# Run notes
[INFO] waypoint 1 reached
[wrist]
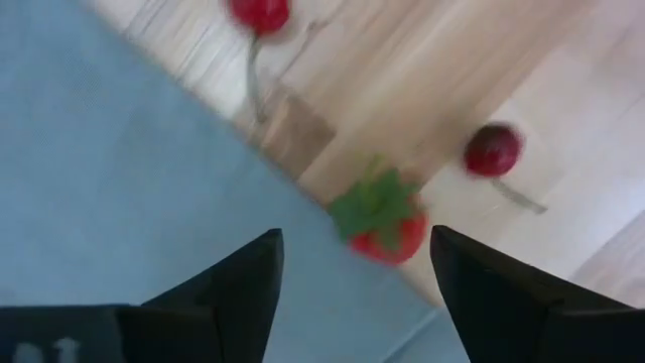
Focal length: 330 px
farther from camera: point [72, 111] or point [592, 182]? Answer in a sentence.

Of point [72, 111] and point [592, 182], the more distant from the viewpoint is point [592, 182].

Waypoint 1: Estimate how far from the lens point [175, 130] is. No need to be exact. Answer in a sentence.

The distance from the camera to point [175, 130] comes out to 13 centimeters.

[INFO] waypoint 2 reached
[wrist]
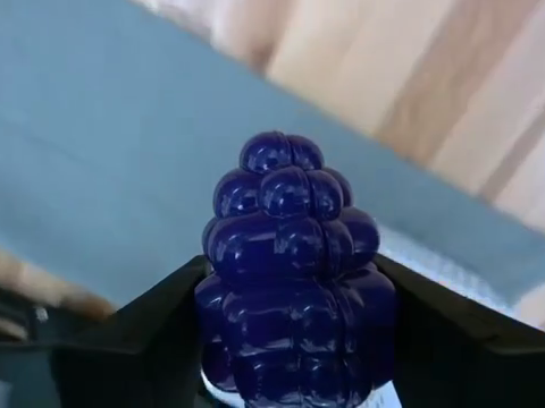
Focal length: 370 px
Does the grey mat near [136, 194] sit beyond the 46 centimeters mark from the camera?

No

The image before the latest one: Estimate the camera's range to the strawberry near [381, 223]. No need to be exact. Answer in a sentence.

From the look of it, the strawberry near [381, 223] is 13 centimeters from the camera.

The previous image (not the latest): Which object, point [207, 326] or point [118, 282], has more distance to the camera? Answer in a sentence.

As for point [207, 326] and point [118, 282], the farther away is point [118, 282].

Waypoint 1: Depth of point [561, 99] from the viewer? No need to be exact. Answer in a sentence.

The camera is separated from point [561, 99] by 14 centimeters.

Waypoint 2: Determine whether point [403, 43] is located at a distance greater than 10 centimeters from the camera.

Yes

